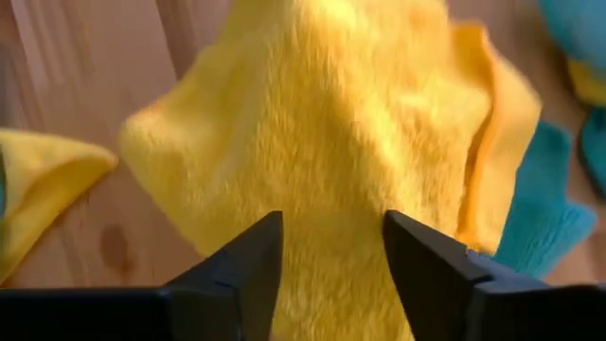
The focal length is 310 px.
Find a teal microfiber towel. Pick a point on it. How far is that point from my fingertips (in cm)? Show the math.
Where the fingertips would meet: pixel (338, 223), depth ≈ 10.9 cm
Teal microfiber towel: pixel (592, 146), depth ≈ 18.8 cm
Ahead = object depth - fingertip depth = 18.8 - 10.9 = 7.9 cm
Right of the fingertips ≈ 16.5 cm
Down from the fingertips ≈ -3.4 cm
Straight-line distance = √(ahead² + right² + down²) = √(7.9² + 16.5² + (-3.4)²) = 18.6 cm
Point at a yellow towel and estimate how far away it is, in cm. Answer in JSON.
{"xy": [352, 110], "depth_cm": 10.8}
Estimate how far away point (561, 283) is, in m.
0.194
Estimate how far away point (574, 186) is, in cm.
19.4
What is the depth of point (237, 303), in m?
0.057
